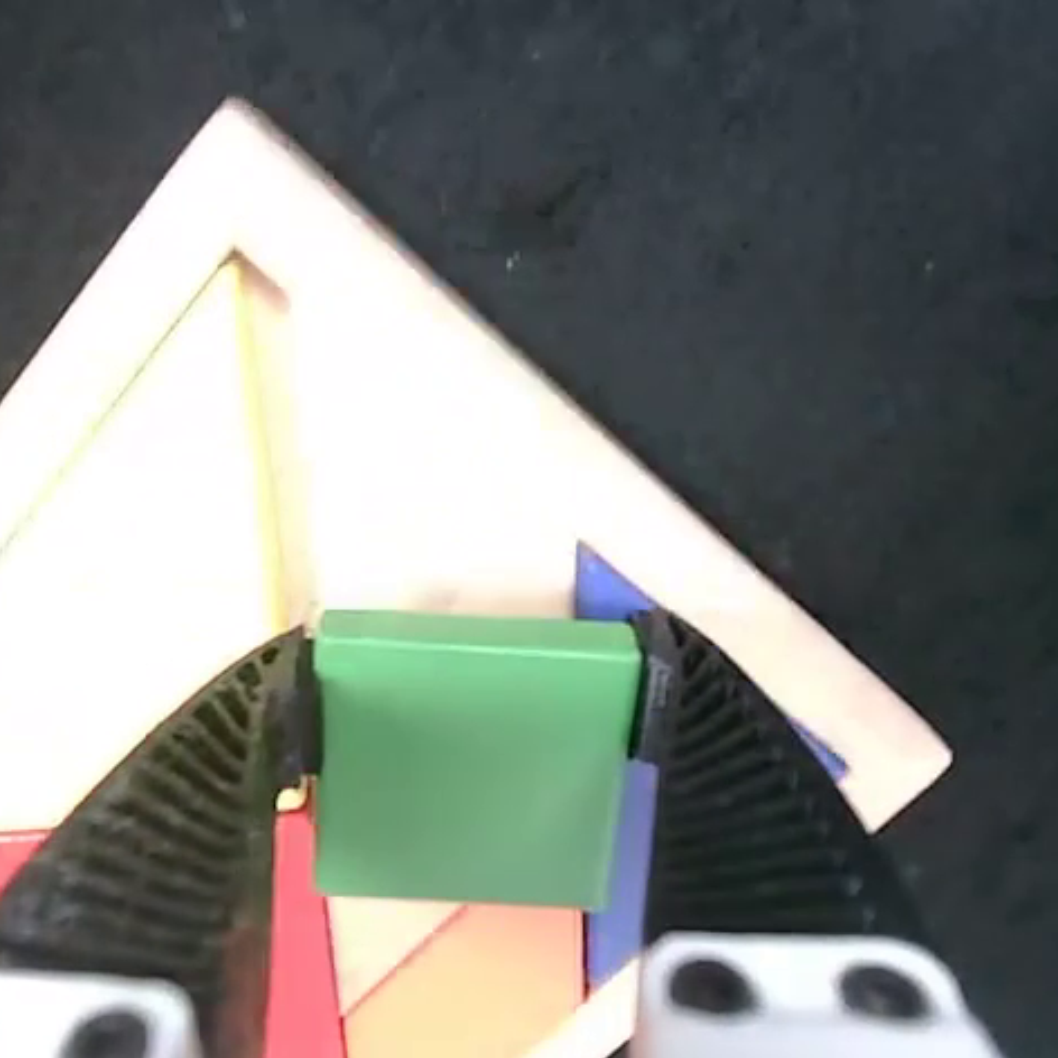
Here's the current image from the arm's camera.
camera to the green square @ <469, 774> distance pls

about 13 centimeters

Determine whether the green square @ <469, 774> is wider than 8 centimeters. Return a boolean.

false

